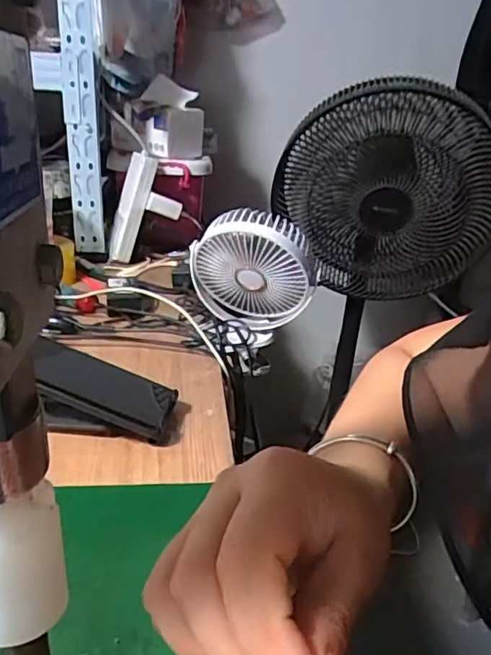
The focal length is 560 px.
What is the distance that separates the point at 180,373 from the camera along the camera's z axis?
0.647 m

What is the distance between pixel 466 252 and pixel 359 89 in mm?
359

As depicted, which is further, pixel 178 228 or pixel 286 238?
pixel 178 228

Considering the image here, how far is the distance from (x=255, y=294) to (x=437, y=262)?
494mm

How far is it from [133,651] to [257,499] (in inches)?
9.01

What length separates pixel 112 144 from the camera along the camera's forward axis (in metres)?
1.150

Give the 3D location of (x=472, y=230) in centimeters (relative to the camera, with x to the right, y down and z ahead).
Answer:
(40.7, -17.3, 101.2)

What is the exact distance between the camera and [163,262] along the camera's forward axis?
3.250 ft

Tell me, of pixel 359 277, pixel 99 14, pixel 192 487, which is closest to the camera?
pixel 192 487

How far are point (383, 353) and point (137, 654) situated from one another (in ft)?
0.811

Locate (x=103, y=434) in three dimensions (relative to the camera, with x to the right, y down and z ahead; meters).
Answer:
(-0.132, 0.099, 0.520)

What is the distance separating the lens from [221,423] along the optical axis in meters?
0.554

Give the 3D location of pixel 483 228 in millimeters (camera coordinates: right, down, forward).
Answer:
(427, -178, 1014)

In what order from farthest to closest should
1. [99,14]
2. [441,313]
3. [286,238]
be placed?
[441,313] → [99,14] → [286,238]

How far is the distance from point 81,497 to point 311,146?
765 millimetres

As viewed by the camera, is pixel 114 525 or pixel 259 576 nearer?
pixel 259 576

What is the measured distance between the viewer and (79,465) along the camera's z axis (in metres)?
0.477

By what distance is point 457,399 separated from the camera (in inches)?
12.81

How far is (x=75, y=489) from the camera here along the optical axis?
1.471ft

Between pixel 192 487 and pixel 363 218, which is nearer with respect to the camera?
pixel 192 487

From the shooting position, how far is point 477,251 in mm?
1047

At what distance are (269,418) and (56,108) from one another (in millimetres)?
1181

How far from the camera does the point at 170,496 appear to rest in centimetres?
45.4
